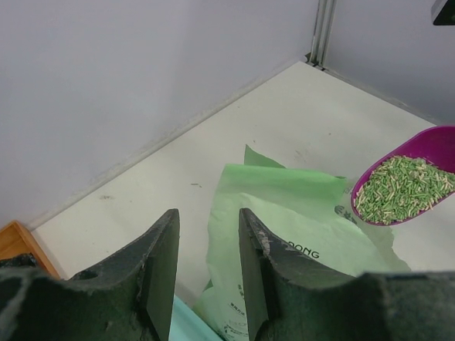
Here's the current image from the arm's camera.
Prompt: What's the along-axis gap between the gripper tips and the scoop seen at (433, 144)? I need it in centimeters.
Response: Roughly 11.6 cm.

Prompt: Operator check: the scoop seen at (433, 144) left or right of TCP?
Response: Right.

